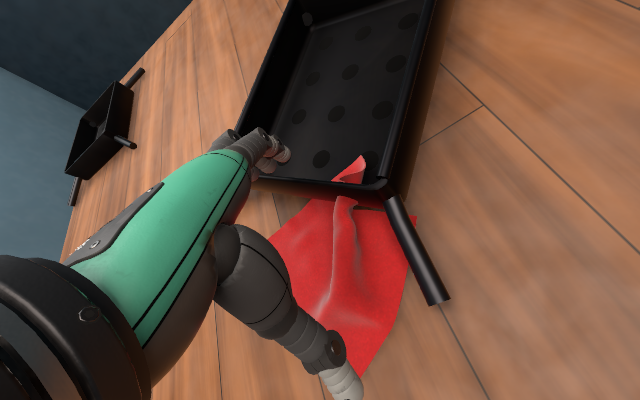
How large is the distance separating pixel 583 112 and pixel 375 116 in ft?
0.505

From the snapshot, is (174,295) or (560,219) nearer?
(174,295)

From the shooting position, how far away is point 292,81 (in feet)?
1.208

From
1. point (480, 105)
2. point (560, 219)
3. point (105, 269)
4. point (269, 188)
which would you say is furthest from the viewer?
point (269, 188)

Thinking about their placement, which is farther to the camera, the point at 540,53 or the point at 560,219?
the point at 540,53

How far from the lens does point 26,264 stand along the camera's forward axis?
0.056 meters

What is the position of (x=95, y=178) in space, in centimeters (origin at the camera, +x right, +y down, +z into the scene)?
(-55.8, -5.3, 67.1)

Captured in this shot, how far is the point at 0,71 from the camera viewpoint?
1.291 m

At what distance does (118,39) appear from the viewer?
1353 mm

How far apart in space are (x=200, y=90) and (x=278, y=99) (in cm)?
26.2

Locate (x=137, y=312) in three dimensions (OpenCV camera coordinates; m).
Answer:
(-0.043, 0.027, 0.064)

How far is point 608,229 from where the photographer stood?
0.521 feet

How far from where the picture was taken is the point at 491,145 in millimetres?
210

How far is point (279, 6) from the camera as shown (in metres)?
0.480

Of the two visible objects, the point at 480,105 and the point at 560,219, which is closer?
the point at 560,219

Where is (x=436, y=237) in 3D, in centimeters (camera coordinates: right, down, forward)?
(8.9, 2.9, 20.7)

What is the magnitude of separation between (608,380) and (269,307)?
0.179 m

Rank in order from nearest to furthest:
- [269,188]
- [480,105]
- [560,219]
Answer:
[560,219] → [480,105] → [269,188]

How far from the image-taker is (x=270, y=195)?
0.320 meters

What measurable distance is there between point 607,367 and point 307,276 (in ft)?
0.646

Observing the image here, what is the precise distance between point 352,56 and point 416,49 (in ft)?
0.424

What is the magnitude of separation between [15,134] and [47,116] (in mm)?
209

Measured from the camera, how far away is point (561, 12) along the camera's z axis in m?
0.218
